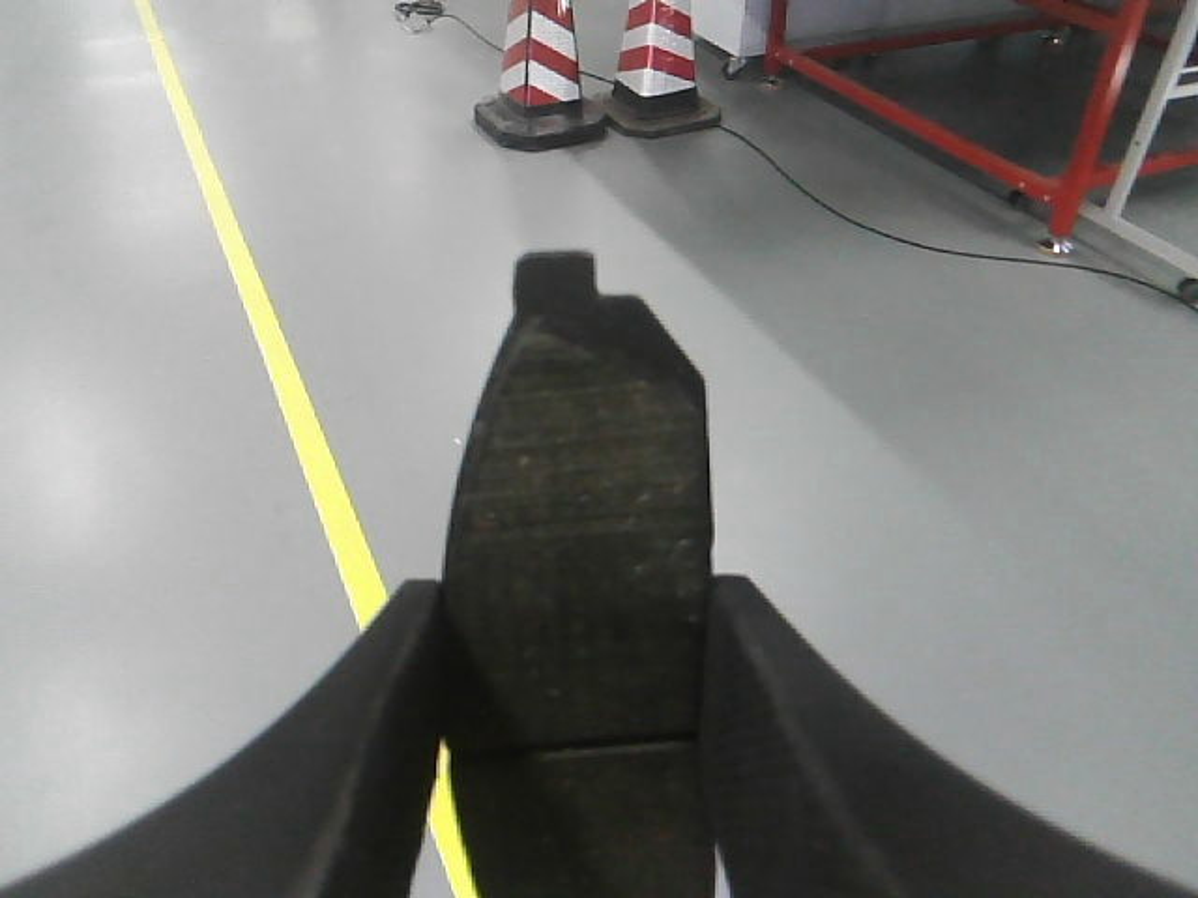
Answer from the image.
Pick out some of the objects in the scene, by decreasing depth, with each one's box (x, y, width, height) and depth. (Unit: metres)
- red white traffic cone: [606, 0, 115, 137], 2.911 m
- red white traffic cone: [475, 0, 131, 150], 2.806 m
- red metal rack: [766, 0, 395, 253], 2.081 m

